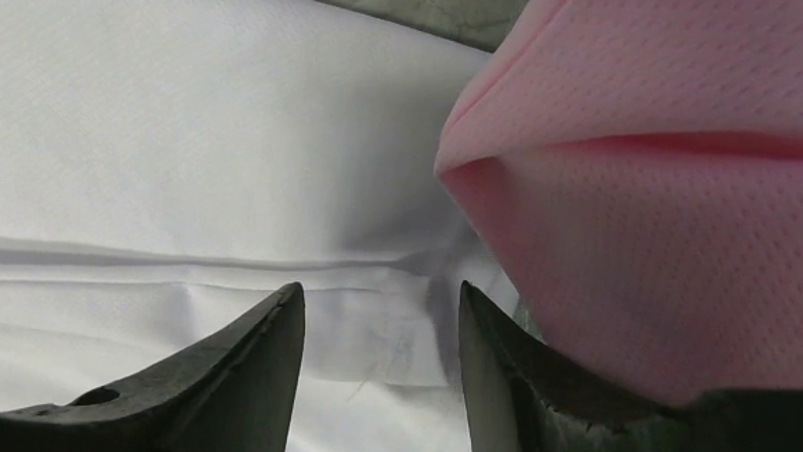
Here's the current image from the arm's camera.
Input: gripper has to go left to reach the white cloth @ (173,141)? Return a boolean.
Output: True
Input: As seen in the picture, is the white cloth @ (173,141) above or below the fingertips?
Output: Above.
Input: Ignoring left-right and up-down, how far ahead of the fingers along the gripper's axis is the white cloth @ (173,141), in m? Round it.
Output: Approximately 0.03 m.
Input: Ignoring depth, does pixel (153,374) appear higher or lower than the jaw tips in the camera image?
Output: Lower.
